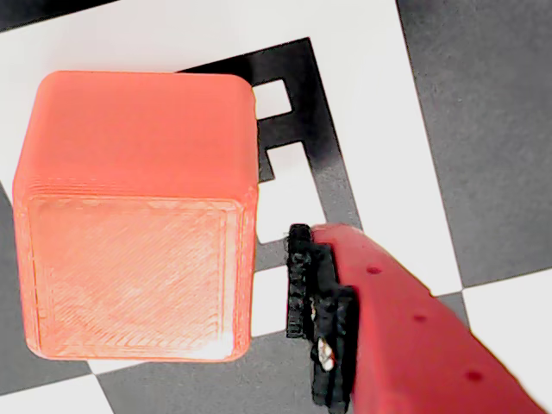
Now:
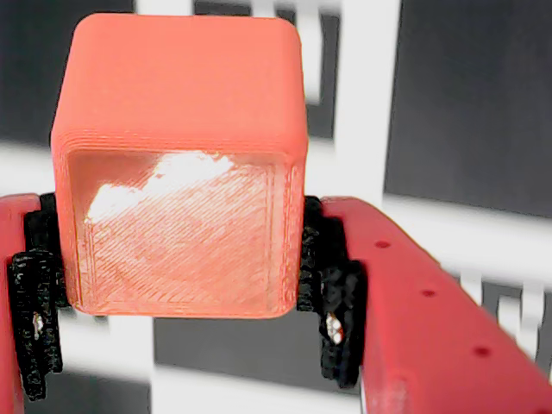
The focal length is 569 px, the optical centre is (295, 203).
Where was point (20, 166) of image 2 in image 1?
out of view
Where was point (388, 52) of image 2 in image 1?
out of view
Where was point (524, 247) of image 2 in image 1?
out of view
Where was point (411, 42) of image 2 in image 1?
out of view
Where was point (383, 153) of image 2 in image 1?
out of view
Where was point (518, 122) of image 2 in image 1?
out of view
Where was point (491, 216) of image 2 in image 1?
out of view
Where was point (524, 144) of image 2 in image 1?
out of view
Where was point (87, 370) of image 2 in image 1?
out of view
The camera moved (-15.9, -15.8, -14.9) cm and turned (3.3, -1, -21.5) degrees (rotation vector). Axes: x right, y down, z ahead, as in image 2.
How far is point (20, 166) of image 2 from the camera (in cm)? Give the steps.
Same point in image 1: out of view, so can't triangulate
Depth: about 20.7 cm
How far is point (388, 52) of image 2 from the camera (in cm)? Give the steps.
Same point in image 1: out of view, so can't triangulate
Depth: about 17.2 cm
